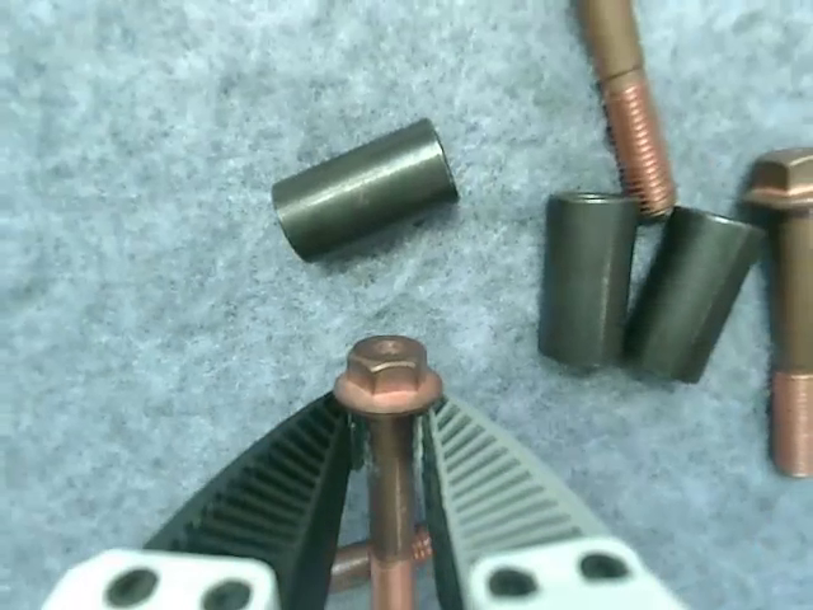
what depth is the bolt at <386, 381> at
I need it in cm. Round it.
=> 11
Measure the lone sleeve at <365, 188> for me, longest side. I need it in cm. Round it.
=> 3
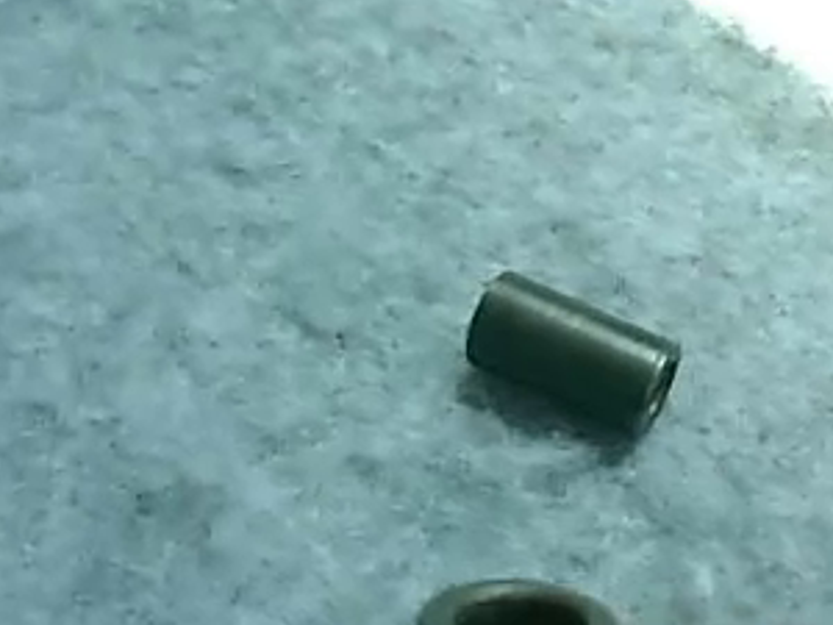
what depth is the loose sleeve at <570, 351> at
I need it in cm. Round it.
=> 21
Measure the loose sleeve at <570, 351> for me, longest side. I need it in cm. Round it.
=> 4
